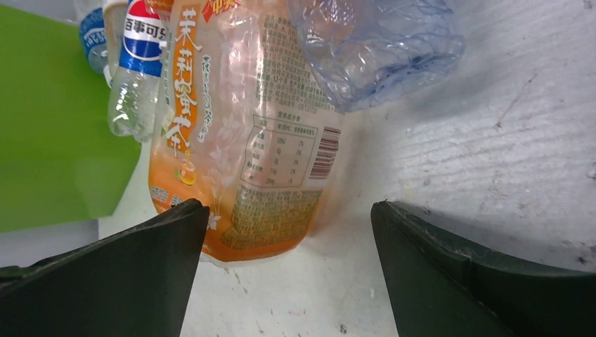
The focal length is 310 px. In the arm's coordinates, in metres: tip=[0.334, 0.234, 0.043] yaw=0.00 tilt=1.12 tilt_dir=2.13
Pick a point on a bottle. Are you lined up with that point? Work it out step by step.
Bottle: pixel (135, 86)
Where the gripper would land if it went straight down: (289, 205)
Gap right in the picture ~ -0.201 m
Gap up in the picture ~ 0.095 m
Picture right, in the arm's axes = (cos(yaw), sin(yaw)) = (cos(0.00), sin(0.00)) = (1.000, 0.000)
Picture up, in the arm's axes = (-sin(yaw), cos(yaw)) = (0.000, 1.000)
Move = gap right * picture right + gap up * picture up = -0.201 * (1.000, 0.000) + 0.095 * (0.000, 1.000) = (-0.201, 0.095) m
Goal = tip + move = (0.334, 0.234) + (-0.201, 0.095) = (0.133, 0.329) m
Length of the move = sqrt((-0.201)**2 + 0.095**2) = 0.222 m
Lined up (within 0.02 m)? 0.222 >= 0.02, so no
